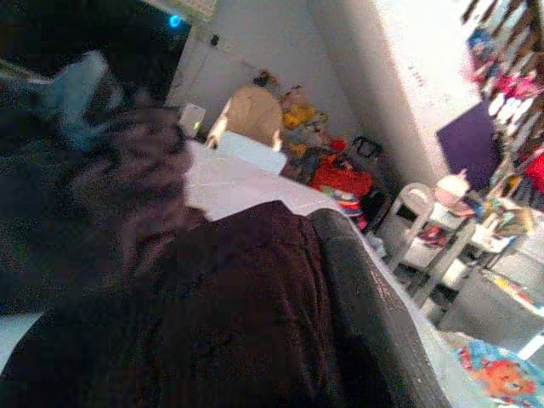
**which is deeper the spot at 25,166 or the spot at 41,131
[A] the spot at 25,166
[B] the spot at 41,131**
B

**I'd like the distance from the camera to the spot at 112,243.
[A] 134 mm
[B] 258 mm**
B

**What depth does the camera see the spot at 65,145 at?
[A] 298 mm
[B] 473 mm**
A

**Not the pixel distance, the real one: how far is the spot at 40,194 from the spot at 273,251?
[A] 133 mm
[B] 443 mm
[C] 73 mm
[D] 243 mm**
D

